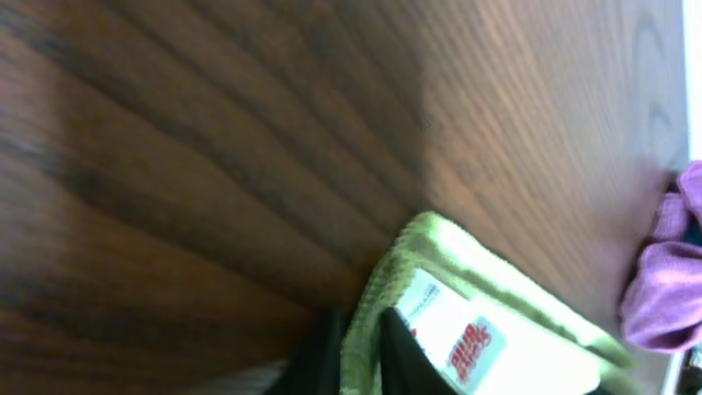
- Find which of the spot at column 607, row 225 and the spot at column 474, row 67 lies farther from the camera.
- the spot at column 607, row 225
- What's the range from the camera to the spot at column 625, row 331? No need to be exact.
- roughly 378 millimetres
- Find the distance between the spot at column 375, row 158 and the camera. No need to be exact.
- roughly 99 millimetres
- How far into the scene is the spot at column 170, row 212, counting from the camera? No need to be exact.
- roughly 66 millimetres
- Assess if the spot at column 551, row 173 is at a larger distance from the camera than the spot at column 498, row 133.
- yes
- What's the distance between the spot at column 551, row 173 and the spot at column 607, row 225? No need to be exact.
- roughly 132 millimetres
